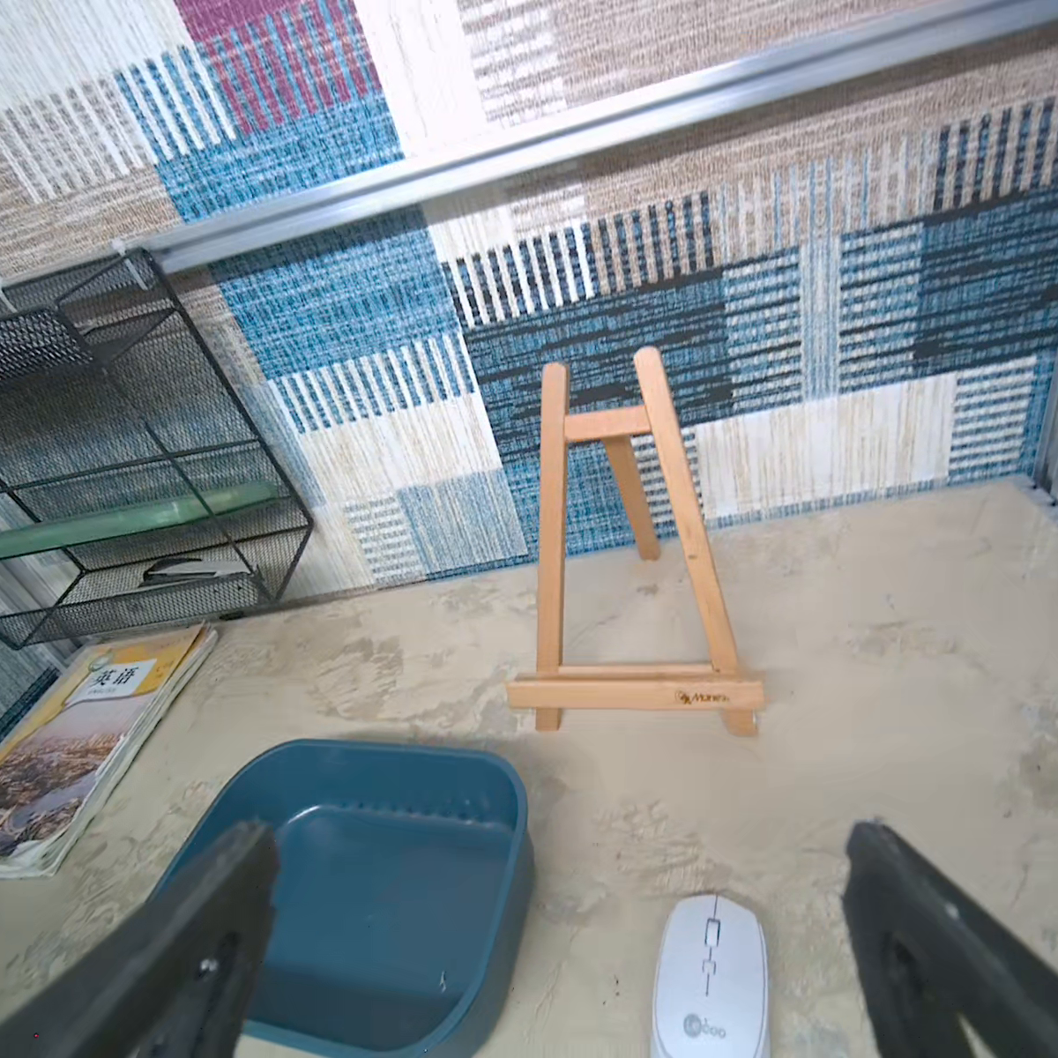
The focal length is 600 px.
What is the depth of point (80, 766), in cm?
58.4
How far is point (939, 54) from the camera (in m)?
0.45
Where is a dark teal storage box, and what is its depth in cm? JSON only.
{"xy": [402, 824], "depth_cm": 46.2}
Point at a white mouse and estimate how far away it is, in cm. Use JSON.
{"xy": [713, 960], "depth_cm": 32.6}
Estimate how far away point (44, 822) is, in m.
0.54
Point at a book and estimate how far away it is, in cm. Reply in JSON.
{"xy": [8, 828], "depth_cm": 54.4}
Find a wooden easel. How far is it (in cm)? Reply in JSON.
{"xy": [555, 689], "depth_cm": 45.7}
